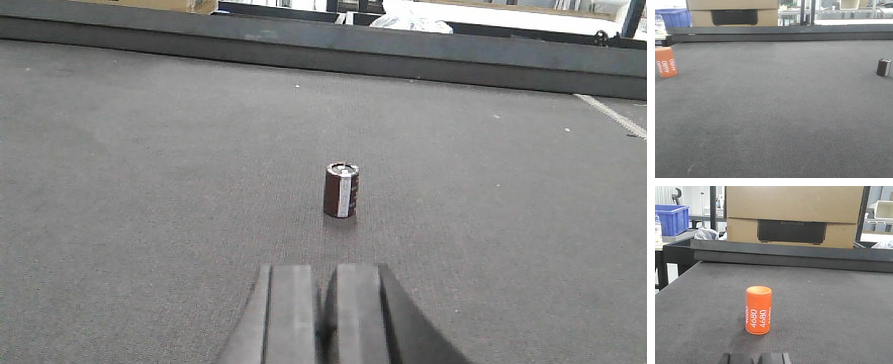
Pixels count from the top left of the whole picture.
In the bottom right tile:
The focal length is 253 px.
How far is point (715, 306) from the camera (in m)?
0.572
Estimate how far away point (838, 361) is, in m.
0.392
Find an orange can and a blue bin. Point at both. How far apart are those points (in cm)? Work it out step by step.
Orange can: pixel (758, 310), depth ≈ 43.6 cm
Blue bin: pixel (672, 221), depth ≈ 152.6 cm
Gap in the image plane ≈ 68.8 cm
Depth gap = 152.6 - 43.6 = 109.0 cm
Distance = √(gap in the image plane² + depth gap²) = √(68.8² + 109.0²) = 128.9 cm
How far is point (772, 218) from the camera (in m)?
0.936
